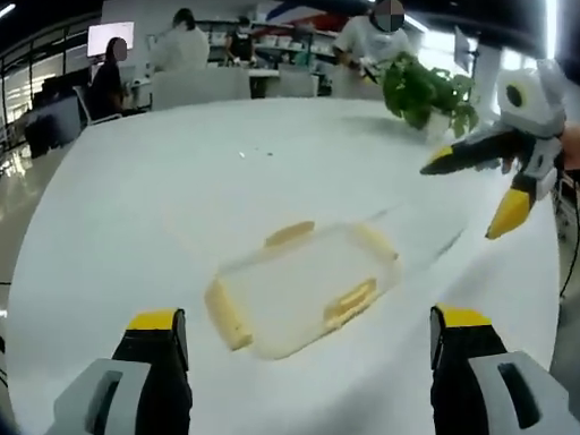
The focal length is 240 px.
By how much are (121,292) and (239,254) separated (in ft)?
0.458

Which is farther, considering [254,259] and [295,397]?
[254,259]

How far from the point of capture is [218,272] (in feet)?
0.765

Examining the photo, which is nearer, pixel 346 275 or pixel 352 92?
pixel 346 275

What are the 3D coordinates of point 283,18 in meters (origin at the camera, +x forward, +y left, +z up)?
(3.758, 0.229, 4.123)

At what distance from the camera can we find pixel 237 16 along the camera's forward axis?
10.831 ft

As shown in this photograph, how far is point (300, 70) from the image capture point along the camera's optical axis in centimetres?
214.2

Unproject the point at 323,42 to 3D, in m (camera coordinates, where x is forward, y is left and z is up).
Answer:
(4.175, -0.660, 3.783)

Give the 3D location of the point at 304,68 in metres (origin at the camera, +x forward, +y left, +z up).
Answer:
(2.167, -0.124, 1.552)

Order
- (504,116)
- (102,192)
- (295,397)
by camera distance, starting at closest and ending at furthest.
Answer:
(295,397) < (504,116) < (102,192)

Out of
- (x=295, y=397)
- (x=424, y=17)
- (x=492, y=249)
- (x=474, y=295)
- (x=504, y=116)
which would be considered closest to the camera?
(x=295, y=397)

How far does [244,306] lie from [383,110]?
3.994ft

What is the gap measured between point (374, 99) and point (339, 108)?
1.909 feet

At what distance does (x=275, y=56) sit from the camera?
408.1cm

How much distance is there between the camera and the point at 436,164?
0.232 metres

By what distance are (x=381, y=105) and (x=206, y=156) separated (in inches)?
46.05

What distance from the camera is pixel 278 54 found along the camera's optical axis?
160.44 inches

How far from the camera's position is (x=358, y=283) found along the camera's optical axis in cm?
23.2

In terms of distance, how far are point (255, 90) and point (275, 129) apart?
127.22 inches

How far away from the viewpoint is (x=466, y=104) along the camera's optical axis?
0.576m

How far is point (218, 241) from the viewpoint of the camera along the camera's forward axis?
26.8 centimetres

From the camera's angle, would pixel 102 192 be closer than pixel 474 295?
No

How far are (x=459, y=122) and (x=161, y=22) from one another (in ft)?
15.137
